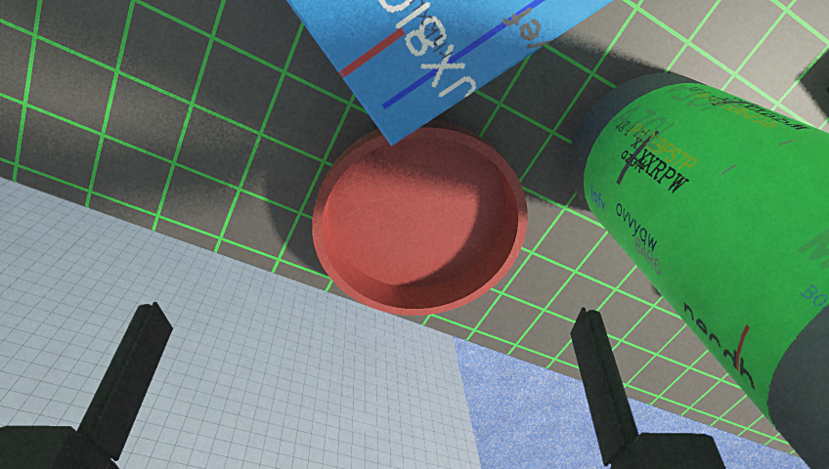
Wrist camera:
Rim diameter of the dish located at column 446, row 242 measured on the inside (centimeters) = 6.8
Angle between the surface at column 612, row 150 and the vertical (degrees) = 0
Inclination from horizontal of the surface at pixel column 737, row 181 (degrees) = 90
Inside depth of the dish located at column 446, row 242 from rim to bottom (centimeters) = 1.2
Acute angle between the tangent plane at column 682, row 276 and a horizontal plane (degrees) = 90
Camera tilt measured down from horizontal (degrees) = 59
